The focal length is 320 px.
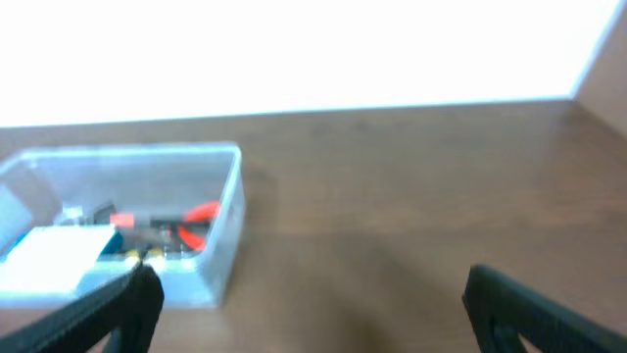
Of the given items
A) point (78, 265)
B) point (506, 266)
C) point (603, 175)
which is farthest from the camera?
point (603, 175)

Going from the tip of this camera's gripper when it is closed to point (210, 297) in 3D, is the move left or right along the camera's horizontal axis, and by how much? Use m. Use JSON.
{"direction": "left", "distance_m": 0.107}

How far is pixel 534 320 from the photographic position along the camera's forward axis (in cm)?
6.7

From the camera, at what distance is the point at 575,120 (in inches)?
24.02

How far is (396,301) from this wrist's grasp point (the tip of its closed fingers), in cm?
28.6

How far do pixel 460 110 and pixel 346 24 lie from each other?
301mm

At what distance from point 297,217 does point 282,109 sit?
308mm

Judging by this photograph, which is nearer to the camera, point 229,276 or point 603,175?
point 229,276

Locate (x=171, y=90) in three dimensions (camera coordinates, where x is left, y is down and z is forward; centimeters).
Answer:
(28.3, -17.2, 64.7)

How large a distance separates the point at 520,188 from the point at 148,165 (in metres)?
0.533

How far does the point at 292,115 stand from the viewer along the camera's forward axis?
0.688 m

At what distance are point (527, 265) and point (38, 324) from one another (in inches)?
17.40

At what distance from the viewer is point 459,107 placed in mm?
673

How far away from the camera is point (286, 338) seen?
1.053 ft

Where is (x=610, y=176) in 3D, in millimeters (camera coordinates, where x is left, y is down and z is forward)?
(-458, 3, 481)

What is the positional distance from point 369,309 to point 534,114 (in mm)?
555

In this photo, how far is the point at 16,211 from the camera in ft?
1.320

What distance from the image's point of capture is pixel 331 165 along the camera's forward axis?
54.1 cm

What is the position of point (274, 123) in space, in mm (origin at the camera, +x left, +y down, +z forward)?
(75, -108, 665)

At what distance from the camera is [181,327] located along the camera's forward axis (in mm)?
335

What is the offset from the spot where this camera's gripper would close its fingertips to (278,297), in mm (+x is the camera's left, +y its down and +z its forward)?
(36, 103, 263)

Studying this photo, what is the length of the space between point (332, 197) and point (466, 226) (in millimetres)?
187

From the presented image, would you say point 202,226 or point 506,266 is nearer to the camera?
point 506,266

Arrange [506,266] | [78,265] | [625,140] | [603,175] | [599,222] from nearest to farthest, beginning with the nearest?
1. [78,265]
2. [506,266]
3. [599,222]
4. [603,175]
5. [625,140]

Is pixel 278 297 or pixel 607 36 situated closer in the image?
pixel 278 297

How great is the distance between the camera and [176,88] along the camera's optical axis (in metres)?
0.644

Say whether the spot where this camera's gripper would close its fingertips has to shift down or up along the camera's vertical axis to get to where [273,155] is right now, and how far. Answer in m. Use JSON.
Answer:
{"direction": "up", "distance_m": 0.070}
